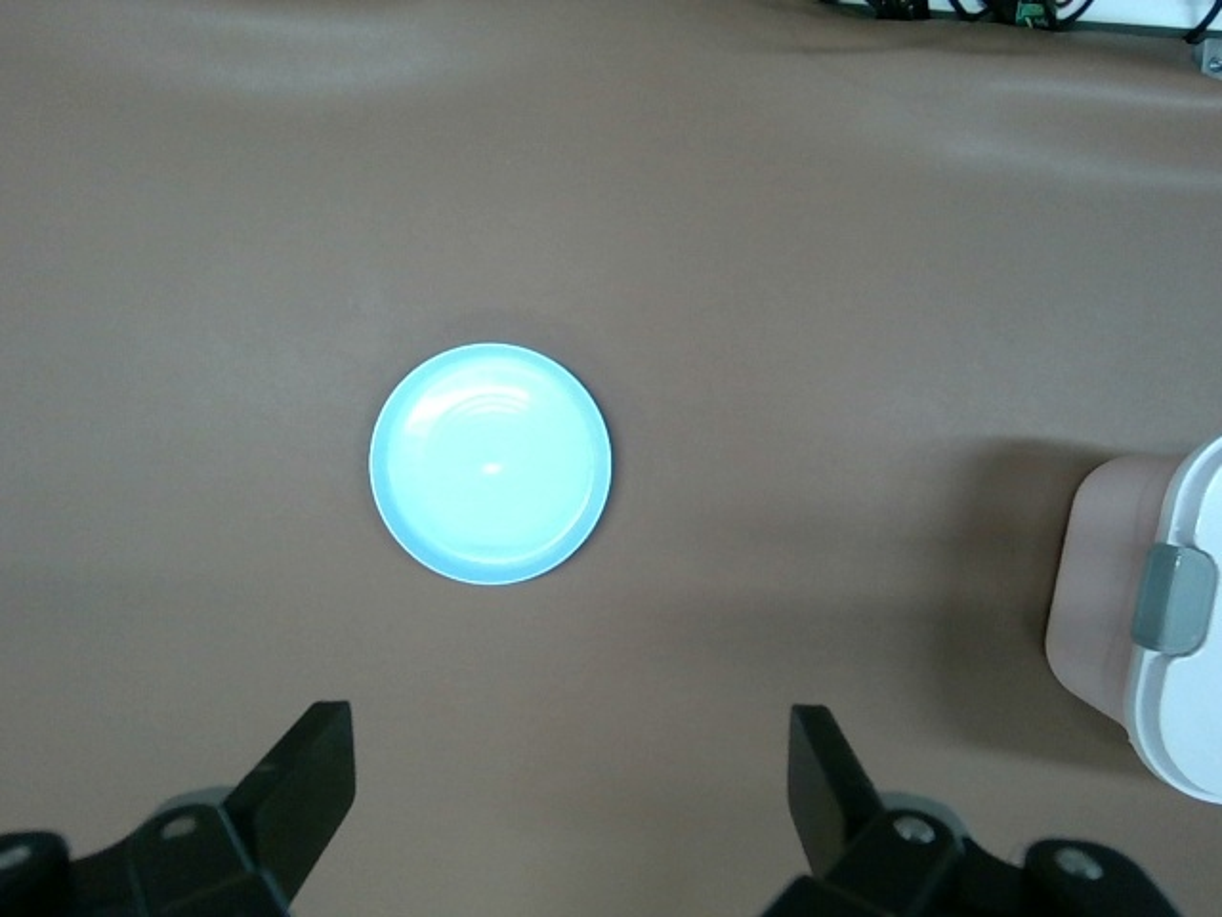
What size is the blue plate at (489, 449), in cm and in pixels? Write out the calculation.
Actual span ≈ 18.4 cm
Edges: (490, 344), (490, 583)
Apparent span = 583 - 344 = 239 px
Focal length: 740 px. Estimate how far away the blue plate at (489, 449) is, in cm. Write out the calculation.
Distance from the camera = focal length × actual span / apparent span = 740 × 18.4 / 239 = 57.0 cm
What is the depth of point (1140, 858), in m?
0.606
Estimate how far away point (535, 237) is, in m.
0.583
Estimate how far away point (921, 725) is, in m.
0.599
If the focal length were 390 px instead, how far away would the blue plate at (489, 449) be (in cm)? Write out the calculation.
Distance from the camera = focal length × actual span / apparent span = 390 × 18.4 / 239 = 30.0 cm
